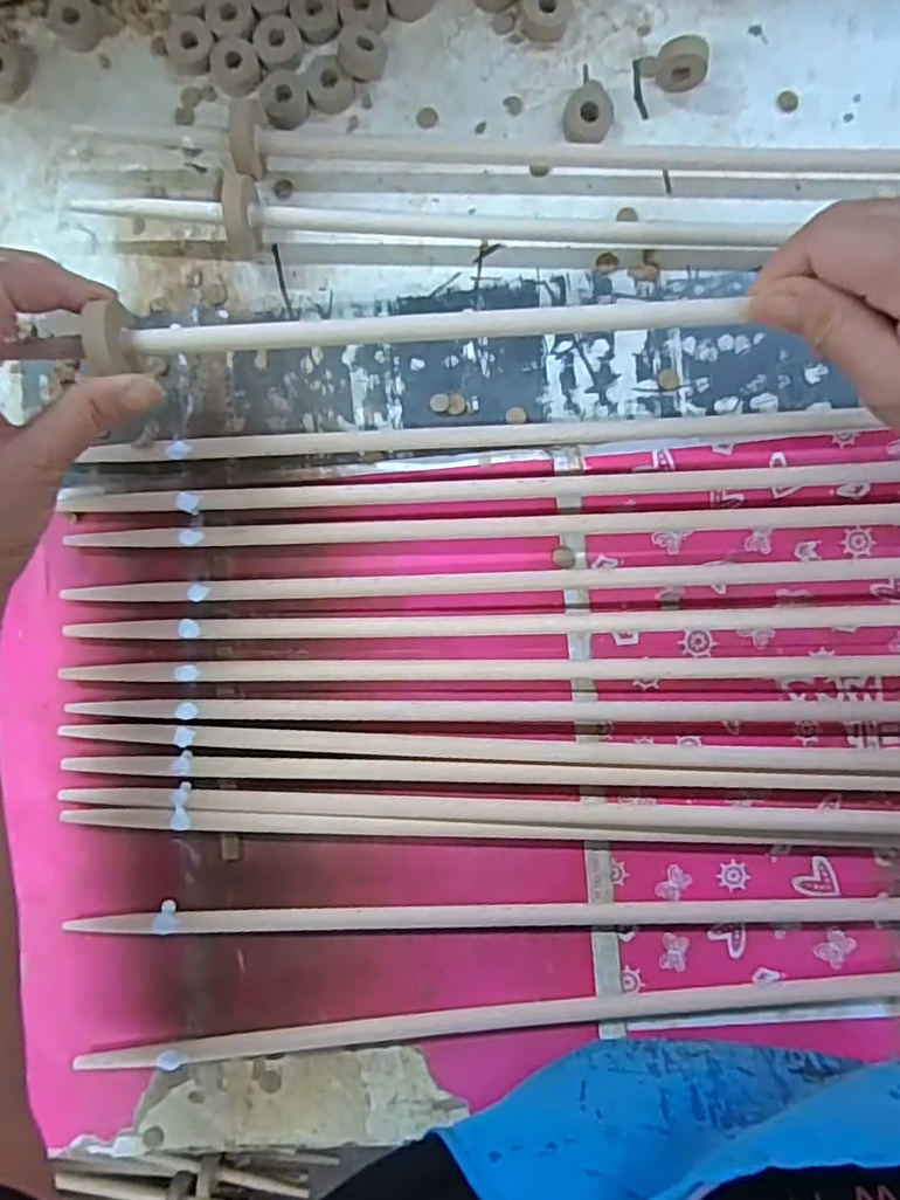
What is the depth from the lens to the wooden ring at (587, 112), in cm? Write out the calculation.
Edge pixels: (588, 80), (588, 144)
True size across the line of sight ≈ 3.3 cm
Size in pixels = 144 - 80 = 64 px
Focal length ≈ 680 px
Distance = focal length × true size / size in pixels = 680 × 3.3 / 64 = 35.1 cm
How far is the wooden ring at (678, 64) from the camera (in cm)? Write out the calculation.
Edge pixels: (681, 35), (681, 93)
True size across the line of sight ≈ 2.9 cm
Size in pixels = 93 - 35 = 58 px
Distance = focal length × true size / size in pixels = 680 × 2.9 / 58 = 34.0 cm
